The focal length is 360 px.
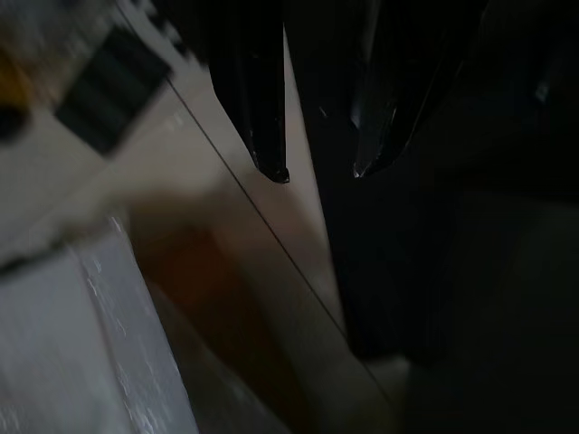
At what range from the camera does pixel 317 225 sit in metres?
0.627

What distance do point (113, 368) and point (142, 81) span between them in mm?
473

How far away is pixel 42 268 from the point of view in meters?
0.302

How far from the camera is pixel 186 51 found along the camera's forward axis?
22.26 inches

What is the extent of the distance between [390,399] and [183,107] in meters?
0.677

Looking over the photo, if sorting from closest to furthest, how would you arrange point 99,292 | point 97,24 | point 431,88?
point 431,88, point 99,292, point 97,24

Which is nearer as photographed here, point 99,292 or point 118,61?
point 99,292

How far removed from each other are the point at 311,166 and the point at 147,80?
1.011 ft

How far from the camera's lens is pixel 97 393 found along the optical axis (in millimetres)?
282

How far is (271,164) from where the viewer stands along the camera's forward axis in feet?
0.333

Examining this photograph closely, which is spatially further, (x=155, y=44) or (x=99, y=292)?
(x=155, y=44)

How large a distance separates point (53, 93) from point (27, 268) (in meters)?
0.428

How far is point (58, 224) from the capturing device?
25.91 inches

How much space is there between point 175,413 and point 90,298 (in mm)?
118

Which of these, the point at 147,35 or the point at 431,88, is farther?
the point at 147,35

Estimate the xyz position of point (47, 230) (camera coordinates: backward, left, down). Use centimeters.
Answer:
(-66.2, 45.5, 1.1)

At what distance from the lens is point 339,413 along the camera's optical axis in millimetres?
726

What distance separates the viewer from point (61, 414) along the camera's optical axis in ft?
0.902

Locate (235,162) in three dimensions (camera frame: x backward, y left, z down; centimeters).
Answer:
(-61.9, 9.4, -10.8)

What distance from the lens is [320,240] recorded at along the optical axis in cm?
63.1

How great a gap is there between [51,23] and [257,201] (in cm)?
41.5

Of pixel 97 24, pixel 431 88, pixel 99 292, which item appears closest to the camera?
pixel 431 88

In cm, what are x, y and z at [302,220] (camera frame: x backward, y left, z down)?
(-62.8, -2.2, -0.7)
